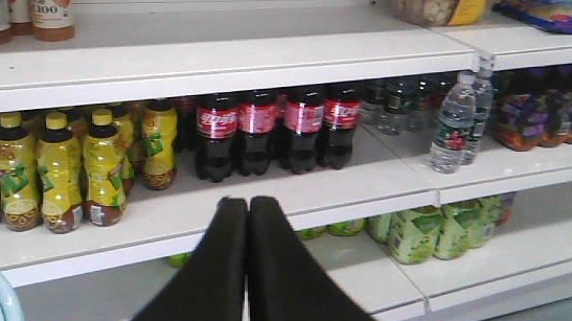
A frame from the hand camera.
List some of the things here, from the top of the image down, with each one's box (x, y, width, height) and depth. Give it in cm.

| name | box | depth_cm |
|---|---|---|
| clear water bottle | [461, 65, 33, 100] | 106.7 |
| clear water bottle | [428, 70, 47, 104] | 107.0 |
| clear water bottle | [406, 74, 32, 58] | 126.1 |
| clear water bottle | [376, 76, 39, 59] | 124.1 |
| clear water bottle | [360, 78, 26, 46] | 127.6 |
| cola bottle | [317, 82, 43, 87] | 103.1 |
| cola bottle | [280, 86, 44, 89] | 101.0 |
| cola bottle | [232, 89, 46, 87] | 98.0 |
| cola bottle | [196, 93, 41, 90] | 95.6 |
| yellow mustard bottle | [37, 112, 46, 121] | 80.0 |
| green snack bag | [468, 196, 33, 52] | 122.5 |
| green snack bag | [434, 200, 44, 59] | 119.3 |
| green snack bag | [388, 206, 54, 59] | 118.1 |
| green snack bag | [367, 213, 25, 31] | 125.6 |
| green snack bag | [326, 219, 39, 17] | 125.8 |

